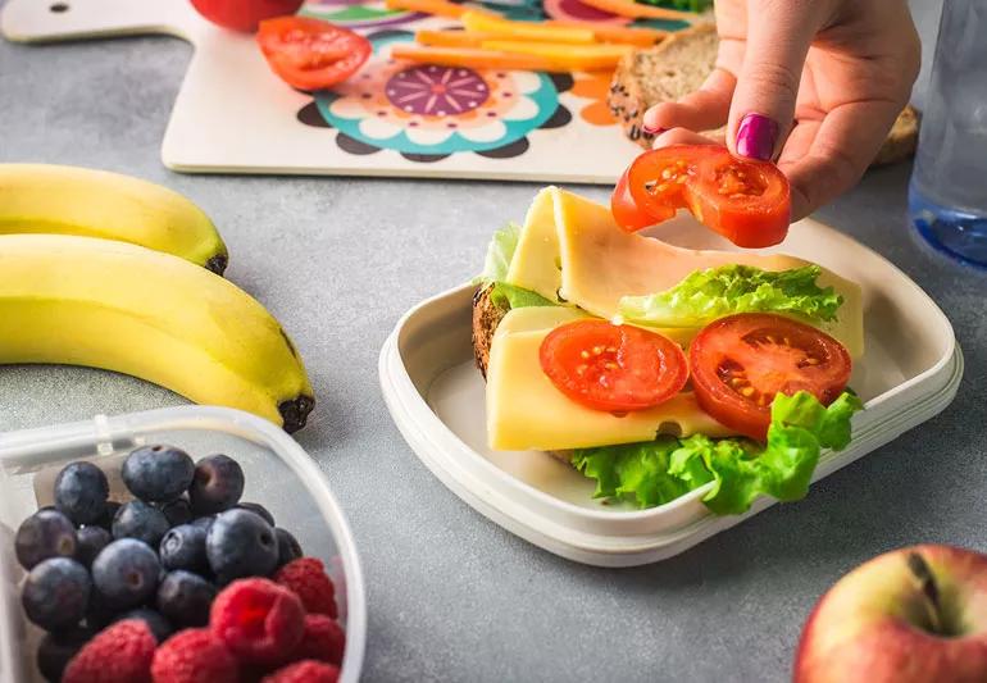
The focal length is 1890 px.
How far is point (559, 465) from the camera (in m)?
0.59
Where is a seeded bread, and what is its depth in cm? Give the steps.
Location: (690, 74)
Edges: (618, 69), (915, 133)
Size in the image = √((915 - 618)² + (133 - 69)²) = 304 px
Real size ≈ 12.5 cm
Distance = focal length × real size / size in the image = 1890 × 12.5 / 304 = 77.7 cm
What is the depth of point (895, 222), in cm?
72.6
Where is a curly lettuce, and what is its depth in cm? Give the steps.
Location: (726, 459)
Edges: (597, 485), (849, 436)
Size in the image = √((849 - 597)² + (485 - 436)²) = 257 px
Real size ≈ 7.6 cm
Distance = focal length × real size / size in the image = 1890 × 7.6 / 257 = 55.9 cm
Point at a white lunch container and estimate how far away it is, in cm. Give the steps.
Location: (682, 523)
Edges: (415, 451), (959, 349)
Size in the image = √((959 - 415)² + (451 - 349)²) = 553 px
Real size ≈ 17.4 cm
Distance = focal length × real size / size in the image = 1890 × 17.4 / 553 = 59.5 cm
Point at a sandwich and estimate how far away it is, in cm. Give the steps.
Location: (662, 356)
Edges: (473, 303), (862, 406)
Size in the image = √((862 - 473)² + (406 - 303)²) = 402 px
Real size ≈ 12.4 cm
Distance = focal length × real size / size in the image = 1890 × 12.4 / 402 = 58.3 cm
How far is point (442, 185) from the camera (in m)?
0.74
